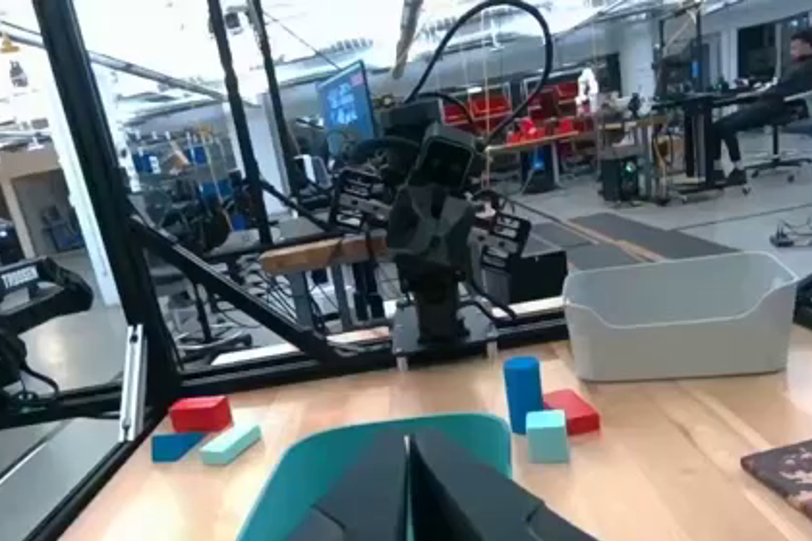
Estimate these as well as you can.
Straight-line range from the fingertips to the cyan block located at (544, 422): 0.393 meters.
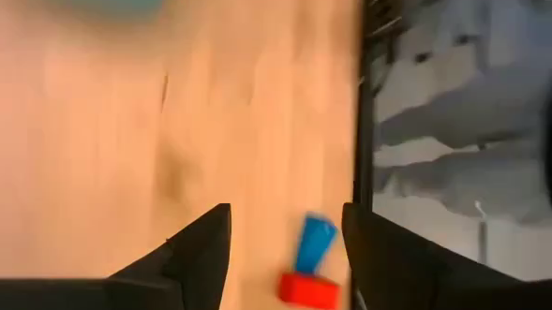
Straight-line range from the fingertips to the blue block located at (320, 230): 0.267 meters.
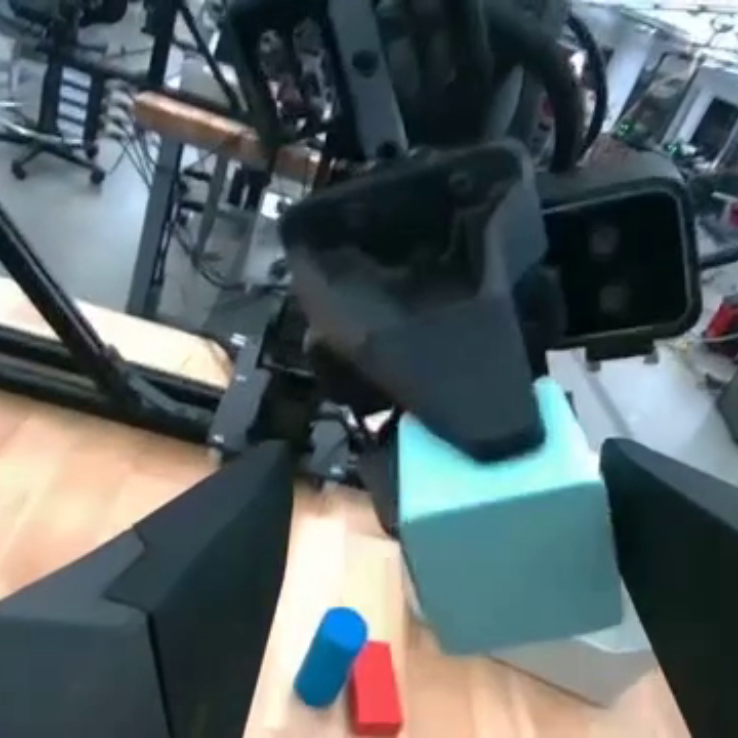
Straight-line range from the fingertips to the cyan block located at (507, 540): 0.018 meters.
